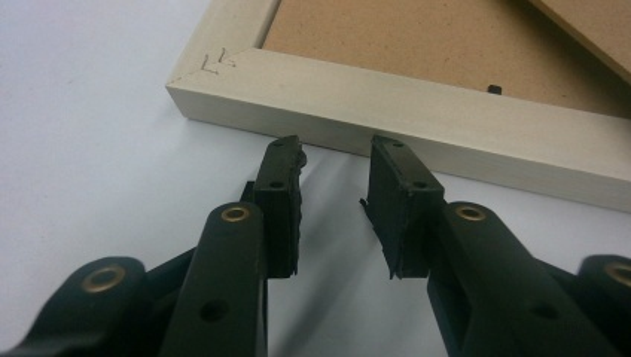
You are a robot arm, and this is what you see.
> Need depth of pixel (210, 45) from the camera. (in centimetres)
11.5cm
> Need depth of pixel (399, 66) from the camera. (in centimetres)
12.5cm
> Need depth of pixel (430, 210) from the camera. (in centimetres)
7.3cm
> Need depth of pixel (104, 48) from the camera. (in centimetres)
13.8cm
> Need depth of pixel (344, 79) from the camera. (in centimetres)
10.6cm
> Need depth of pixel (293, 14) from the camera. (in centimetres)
13.8cm
